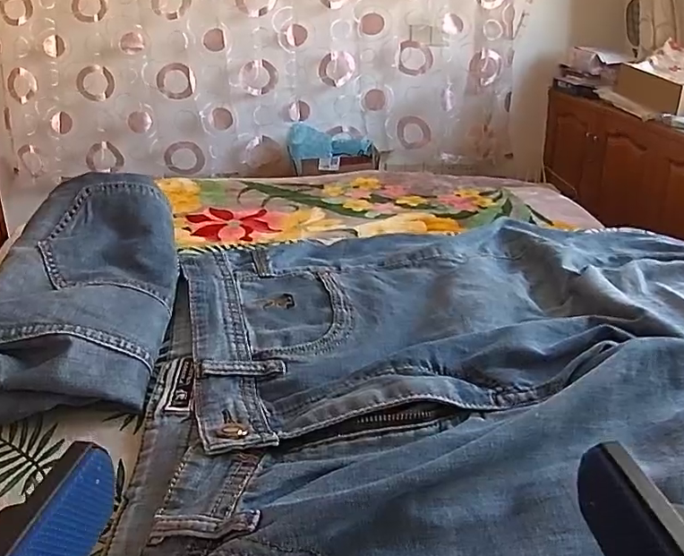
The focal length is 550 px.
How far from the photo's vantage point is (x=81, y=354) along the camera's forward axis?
29.1cm

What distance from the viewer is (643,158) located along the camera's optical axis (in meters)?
1.627

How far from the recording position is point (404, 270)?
44.5cm

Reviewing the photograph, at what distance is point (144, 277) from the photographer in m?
0.395

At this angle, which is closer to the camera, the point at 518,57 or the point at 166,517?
the point at 166,517

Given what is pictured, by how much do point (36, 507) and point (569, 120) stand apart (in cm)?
227.7

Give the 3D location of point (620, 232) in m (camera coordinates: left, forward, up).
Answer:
(-0.302, 0.546, 0.051)

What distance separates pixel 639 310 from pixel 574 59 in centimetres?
200.9

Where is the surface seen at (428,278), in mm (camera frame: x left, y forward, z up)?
(-68, 433, -1)

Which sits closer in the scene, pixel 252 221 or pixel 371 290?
pixel 371 290

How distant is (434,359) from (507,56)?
2.031 metres

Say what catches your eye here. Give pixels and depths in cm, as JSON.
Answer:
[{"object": "blue jeans", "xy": [448, 457], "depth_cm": 22.8}]

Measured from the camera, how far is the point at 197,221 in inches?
47.81

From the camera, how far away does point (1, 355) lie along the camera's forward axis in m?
0.278

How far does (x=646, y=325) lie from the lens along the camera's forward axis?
332mm

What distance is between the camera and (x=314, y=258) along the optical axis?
0.464 meters

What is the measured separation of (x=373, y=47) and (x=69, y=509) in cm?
208.3

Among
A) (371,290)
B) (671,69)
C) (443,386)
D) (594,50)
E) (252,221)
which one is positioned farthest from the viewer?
(594,50)
